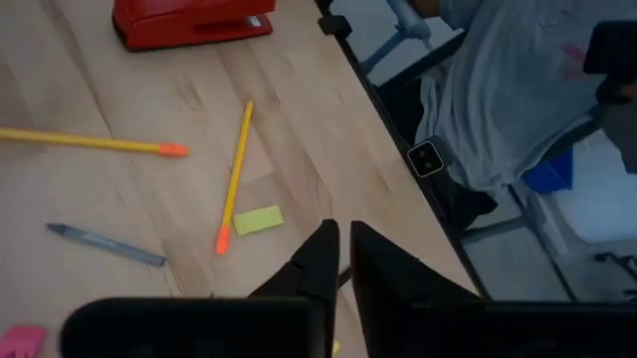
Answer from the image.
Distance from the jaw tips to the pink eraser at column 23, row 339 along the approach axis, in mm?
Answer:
66 mm
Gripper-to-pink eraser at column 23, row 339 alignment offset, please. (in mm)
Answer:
left: 207 mm, then down: 115 mm
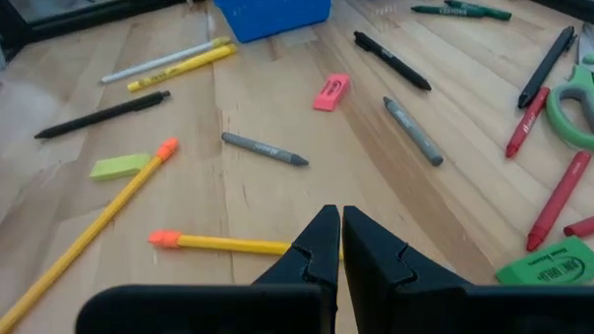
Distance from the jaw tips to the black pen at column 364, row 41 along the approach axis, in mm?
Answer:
289 mm
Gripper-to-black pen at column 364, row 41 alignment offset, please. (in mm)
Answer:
right: 47 mm, then up: 59 mm
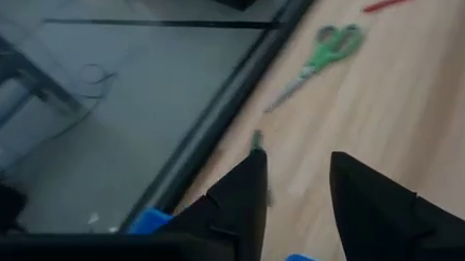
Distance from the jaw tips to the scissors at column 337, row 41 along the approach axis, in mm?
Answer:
436 mm
